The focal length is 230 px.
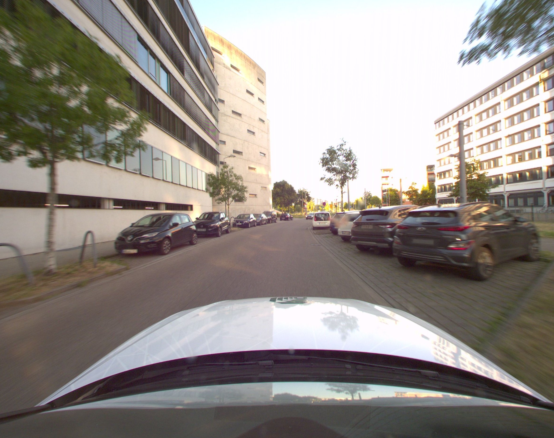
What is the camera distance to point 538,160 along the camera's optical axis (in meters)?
32.9

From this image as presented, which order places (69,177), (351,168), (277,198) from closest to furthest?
(69,177) → (351,168) → (277,198)

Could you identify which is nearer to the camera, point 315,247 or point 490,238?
point 490,238

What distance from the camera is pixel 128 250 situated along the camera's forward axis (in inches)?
318

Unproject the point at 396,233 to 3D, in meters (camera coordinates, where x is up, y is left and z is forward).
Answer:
(-0.34, -2.95, 5.54)

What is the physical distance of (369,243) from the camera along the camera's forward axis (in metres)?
7.44

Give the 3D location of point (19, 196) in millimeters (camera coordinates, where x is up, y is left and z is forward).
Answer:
(978, 11018, 10231)

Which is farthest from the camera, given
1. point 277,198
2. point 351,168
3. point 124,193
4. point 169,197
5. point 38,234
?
point 277,198

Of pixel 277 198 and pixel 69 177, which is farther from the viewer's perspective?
pixel 277 198

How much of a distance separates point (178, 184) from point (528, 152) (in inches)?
2041

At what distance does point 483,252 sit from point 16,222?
1387cm

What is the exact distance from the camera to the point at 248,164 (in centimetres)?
3875

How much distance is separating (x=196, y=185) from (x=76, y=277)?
19.8 metres

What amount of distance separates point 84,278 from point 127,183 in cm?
1043

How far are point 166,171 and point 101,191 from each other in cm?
671

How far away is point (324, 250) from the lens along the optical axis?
9.40m

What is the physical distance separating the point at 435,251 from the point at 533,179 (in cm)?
4751

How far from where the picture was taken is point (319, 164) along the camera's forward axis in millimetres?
18256

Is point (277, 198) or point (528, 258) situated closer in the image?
point (528, 258)

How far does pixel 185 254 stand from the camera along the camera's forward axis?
899cm

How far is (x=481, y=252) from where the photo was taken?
14.7 feet

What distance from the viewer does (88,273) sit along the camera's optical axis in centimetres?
572

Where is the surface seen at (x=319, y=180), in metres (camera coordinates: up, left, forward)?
(2.97, -3.37, 17.68)
